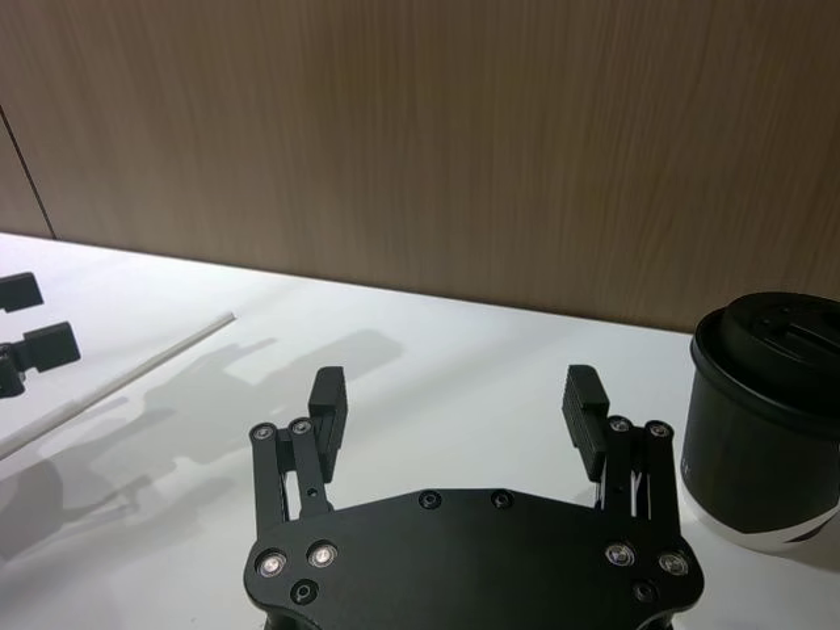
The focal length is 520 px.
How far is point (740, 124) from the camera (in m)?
0.320
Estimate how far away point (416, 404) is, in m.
0.344
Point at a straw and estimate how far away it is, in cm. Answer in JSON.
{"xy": [120, 381], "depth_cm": 37.0}
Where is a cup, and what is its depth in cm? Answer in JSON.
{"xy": [768, 408], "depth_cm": 19.9}
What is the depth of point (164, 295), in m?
0.475
